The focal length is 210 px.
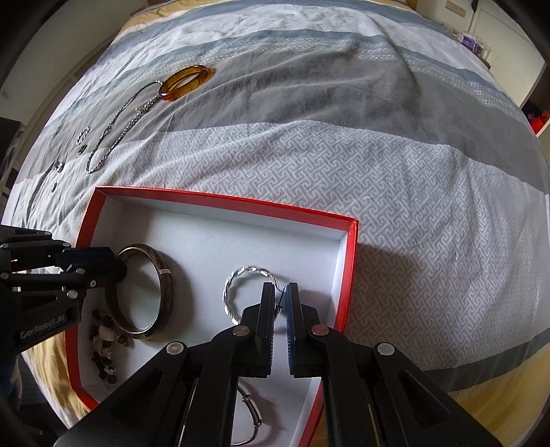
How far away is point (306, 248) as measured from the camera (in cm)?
13.1

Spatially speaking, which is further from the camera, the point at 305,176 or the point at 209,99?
the point at 209,99

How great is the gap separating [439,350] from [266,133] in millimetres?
209

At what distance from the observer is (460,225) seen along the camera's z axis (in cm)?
11.8

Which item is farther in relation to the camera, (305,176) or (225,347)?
(305,176)

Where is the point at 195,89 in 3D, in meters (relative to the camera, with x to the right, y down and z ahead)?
(-0.103, -0.177, 0.200)

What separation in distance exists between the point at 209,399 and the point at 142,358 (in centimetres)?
13.8

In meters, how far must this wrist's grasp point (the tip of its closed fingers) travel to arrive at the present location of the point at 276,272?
0.01

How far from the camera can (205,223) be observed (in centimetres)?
14.4

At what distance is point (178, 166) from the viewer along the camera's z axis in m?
0.16

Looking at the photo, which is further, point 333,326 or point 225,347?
point 333,326

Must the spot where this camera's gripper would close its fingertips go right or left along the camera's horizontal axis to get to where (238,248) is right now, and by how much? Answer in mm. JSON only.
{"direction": "left", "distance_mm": 28}

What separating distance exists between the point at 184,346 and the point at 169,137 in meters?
0.20

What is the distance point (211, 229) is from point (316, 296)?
0.08 metres

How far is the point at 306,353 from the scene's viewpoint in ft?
0.21

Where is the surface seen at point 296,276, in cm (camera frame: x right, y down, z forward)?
(1.1, 2.6, 12.8)

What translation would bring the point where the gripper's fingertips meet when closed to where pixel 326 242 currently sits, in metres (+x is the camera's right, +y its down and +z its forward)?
(0.028, -0.032, 0.000)

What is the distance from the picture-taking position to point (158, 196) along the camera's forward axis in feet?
0.41

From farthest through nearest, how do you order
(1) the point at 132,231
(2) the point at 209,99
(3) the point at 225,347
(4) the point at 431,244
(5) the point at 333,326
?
(2) the point at 209,99
(1) the point at 132,231
(4) the point at 431,244
(5) the point at 333,326
(3) the point at 225,347

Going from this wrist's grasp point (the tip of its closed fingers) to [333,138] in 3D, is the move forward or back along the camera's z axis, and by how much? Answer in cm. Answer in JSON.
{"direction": "forward", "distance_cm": 1.9}

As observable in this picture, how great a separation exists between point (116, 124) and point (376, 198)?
33.9cm

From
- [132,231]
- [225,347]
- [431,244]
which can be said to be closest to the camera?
[225,347]

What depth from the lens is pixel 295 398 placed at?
0.11 m

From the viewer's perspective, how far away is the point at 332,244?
129 mm

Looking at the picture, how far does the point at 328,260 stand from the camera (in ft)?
0.42

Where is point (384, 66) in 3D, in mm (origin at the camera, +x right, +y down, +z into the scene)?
(130, -208, 177)

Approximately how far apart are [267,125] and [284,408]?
0.21 metres
